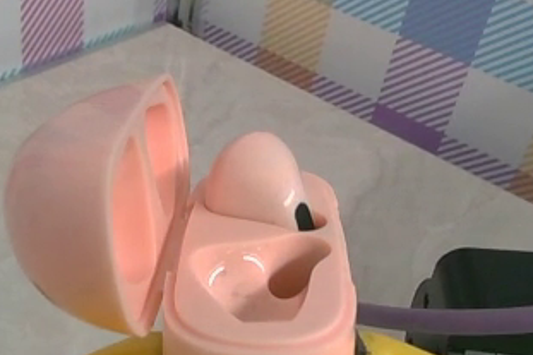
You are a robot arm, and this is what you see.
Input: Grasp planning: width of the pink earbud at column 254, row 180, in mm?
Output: about 13 millimeters
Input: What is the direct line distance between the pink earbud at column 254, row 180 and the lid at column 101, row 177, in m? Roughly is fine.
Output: about 0.02 meters
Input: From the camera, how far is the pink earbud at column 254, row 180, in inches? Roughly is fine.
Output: about 4 inches
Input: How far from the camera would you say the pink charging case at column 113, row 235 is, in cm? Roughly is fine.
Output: about 7 centimeters
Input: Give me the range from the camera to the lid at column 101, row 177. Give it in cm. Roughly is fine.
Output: about 7 centimeters
